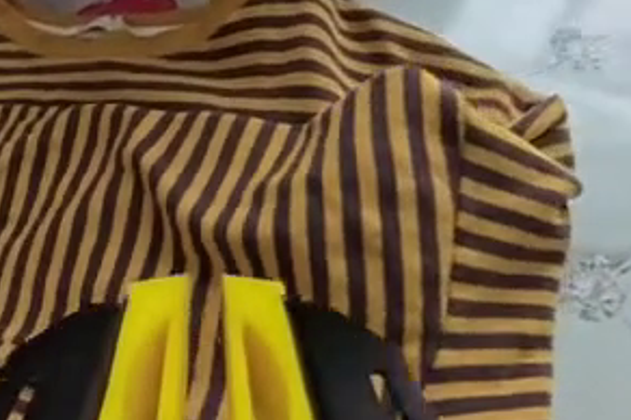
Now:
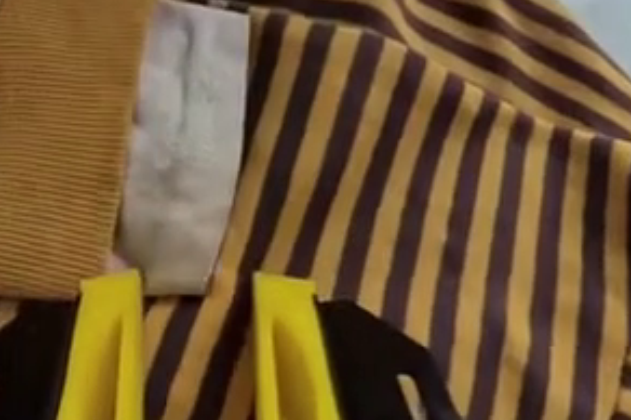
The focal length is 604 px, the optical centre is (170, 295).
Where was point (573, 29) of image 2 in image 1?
[455, 56]
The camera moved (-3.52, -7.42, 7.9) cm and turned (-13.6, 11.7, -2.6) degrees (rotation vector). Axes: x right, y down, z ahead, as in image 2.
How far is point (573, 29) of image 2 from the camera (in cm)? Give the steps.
In image 1: (455, 56)
Lens distortion: too large to triangulate
Depth by eye ~ 14.1 cm
